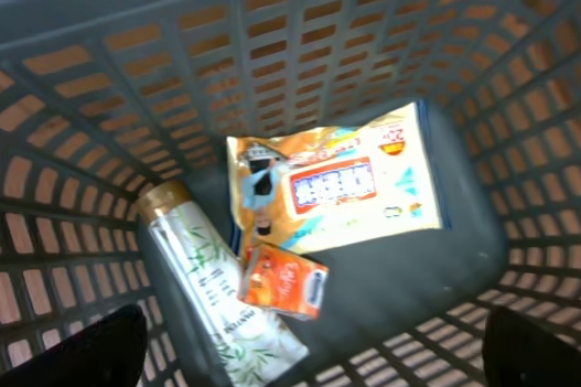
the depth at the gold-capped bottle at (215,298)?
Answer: It's about 32.3 cm away.
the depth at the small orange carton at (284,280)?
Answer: It's about 32.7 cm away.
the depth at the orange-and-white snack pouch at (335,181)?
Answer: It's about 35.3 cm away.
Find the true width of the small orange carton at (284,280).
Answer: 5.3 cm
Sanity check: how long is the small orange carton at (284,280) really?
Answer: Roughly 7.7 cm.
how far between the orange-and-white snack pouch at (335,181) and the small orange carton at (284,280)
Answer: approx 10.7 cm
